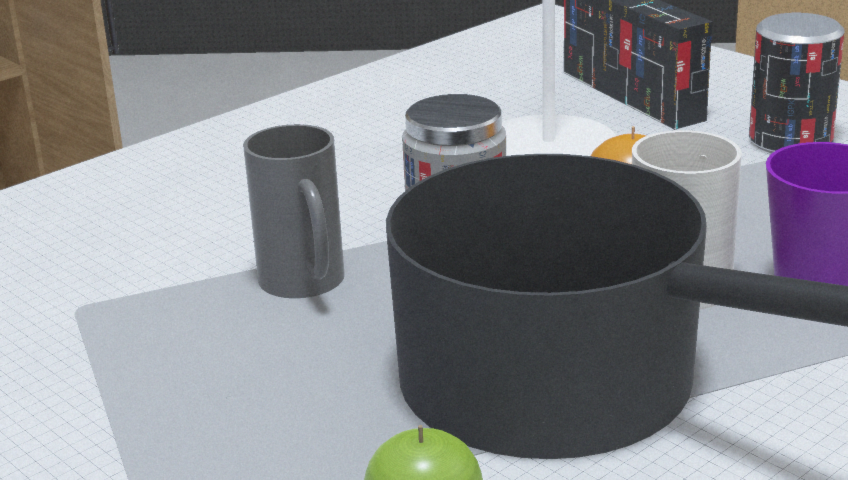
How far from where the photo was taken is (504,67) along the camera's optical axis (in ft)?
4.74

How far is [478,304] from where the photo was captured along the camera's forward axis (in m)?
0.79

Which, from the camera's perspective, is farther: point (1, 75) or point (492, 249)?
point (1, 75)

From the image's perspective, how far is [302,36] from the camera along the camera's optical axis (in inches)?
164.36

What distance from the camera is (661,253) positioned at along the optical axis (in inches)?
36.59

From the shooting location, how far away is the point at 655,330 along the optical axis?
2.656 ft

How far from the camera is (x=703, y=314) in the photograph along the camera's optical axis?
97.5 cm

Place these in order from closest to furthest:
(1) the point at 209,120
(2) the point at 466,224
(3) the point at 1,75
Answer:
1. (2) the point at 466,224
2. (1) the point at 209,120
3. (3) the point at 1,75

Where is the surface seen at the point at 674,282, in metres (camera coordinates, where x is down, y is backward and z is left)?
(0.025, -0.797, -0.145)

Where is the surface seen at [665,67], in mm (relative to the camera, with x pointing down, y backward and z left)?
(-158, -1264, -222)

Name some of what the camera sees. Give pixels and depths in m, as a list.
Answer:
- box (641,56): 1.293 m
- can (795,80): 1.177 m

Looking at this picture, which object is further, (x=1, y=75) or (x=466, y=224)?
(x=1, y=75)

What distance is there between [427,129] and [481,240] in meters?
0.12

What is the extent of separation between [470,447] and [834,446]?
0.22m

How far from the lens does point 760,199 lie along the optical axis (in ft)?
3.73

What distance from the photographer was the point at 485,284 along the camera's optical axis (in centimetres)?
98.5

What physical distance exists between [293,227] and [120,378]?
0.16 m

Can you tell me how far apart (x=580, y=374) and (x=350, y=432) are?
0.16 m
